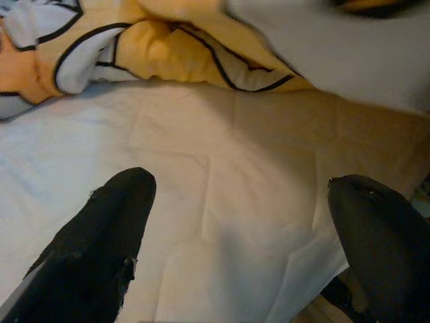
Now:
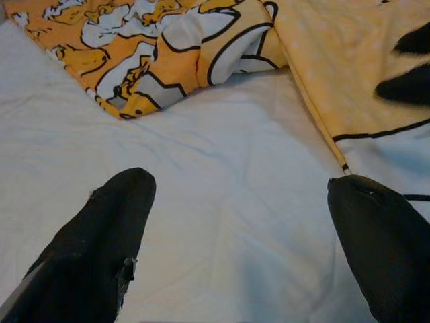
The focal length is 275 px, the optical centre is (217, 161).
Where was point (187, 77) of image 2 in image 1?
[27, 84]
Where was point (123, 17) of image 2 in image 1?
out of view
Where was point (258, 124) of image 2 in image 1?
[108, 151]
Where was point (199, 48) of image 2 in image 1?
[34, 49]
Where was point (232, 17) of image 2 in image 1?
[74, 14]
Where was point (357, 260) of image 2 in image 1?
on the gripper
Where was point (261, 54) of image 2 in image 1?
[117, 63]
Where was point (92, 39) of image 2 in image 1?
out of view
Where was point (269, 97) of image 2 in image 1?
[130, 114]
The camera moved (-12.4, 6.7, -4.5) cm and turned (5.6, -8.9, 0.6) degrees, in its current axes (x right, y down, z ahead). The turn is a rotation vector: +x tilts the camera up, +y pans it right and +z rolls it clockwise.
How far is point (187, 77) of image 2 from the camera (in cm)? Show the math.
Same point in image 1: (27, 84)
Lens distortion: small
With the camera's turn undone = (27, 84) rotated by (-5.6, 8.9, -0.6) degrees = (87, 119)
Disparity in x = 87 - 187 = -100 px
Pixels from centre = 87 - 217 = -130 px
Depth = (focal length * move right - pixels from centre * move ahead) / disparity = (275 * (-12.4) - (-130) * (-4.5)) / (-100) = (-3410 - 585) / (-100) = -3995 / (-100) = 40.0 cm
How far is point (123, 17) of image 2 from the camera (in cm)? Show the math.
Same point in image 1: out of view, so can't triangulate
Depth by eye: about 62.6 cm
